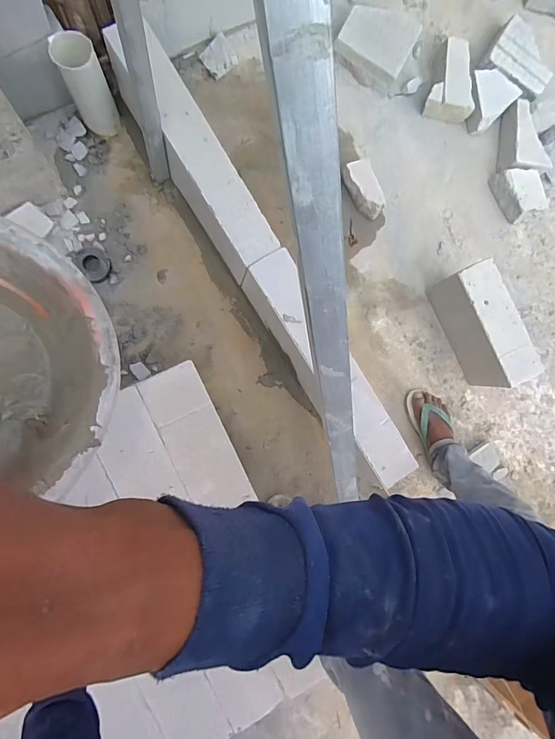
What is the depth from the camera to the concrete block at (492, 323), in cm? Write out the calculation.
Edges: (458, 271), (514, 388)
Actual size parallel to the image plane ~ 34.6 cm
Apparent size = sqrt((514 - 458)**2 + (388 - 271)**2) = 130 px
Focal length ~ 420 px
Distance from the camera = focal length * actual size / apparent size = 420 * 34.6 / 130 = 111.8 cm
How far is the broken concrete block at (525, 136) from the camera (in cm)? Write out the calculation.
Edges: (523, 99), (523, 169)
Actual size parallel to the image plane ~ 20.9 cm
Apparent size = 169 - 99 = 70 px
Distance from the camera = focal length * actual size / apparent size = 420 * 20.9 / 70 = 125.4 cm
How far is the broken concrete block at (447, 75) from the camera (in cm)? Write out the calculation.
Edges: (465, 40), (445, 122)
Actual size parallel to the image plane ~ 24.5 cm
Apparent size = sqrt((465 - 445)**2 + (122 - 40)**2) = 84 px
Distance from the camera = focal length * actual size / apparent size = 420 * 24.5 / 84 = 122.5 cm
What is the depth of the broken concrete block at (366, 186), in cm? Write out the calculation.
Edges: (351, 161), (376, 219)
Actual size parallel to the image plane ~ 17.6 cm
Apparent size = sqrt((376 - 351)**2 + (219 - 161)**2) = 63 px
Distance from the camera = focal length * actual size / apparent size = 420 * 17.6 / 63 = 117.3 cm
